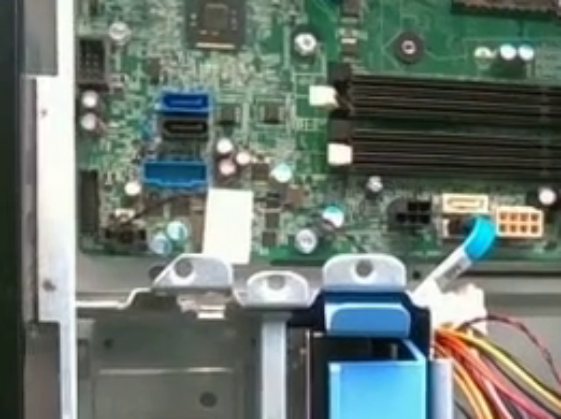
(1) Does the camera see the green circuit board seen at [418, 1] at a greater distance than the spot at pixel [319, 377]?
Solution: yes
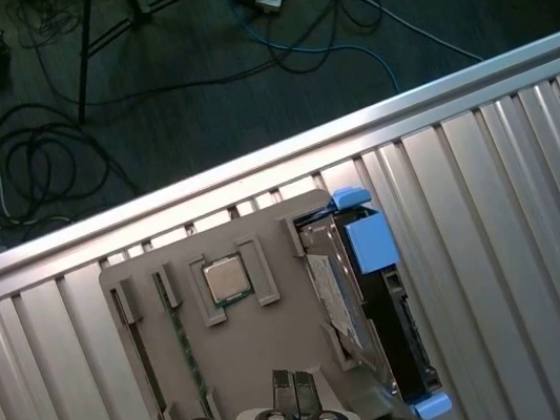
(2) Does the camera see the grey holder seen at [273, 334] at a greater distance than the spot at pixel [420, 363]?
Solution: yes
